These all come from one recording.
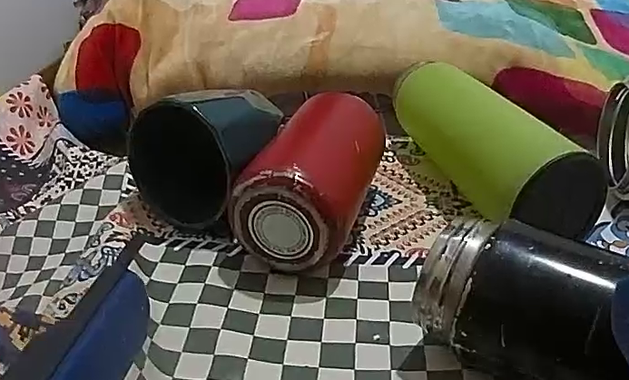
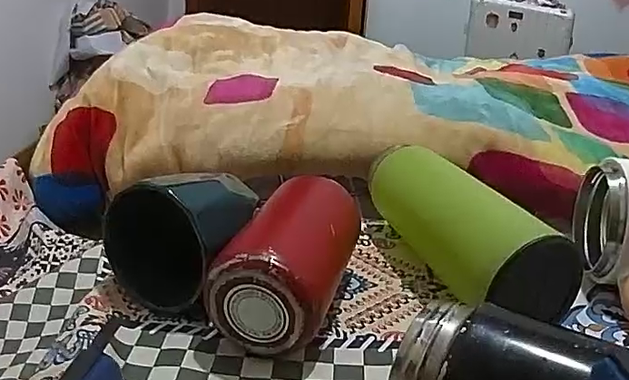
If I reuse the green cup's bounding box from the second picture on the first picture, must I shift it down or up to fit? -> Up.
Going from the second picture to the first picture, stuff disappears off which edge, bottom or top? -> Top.
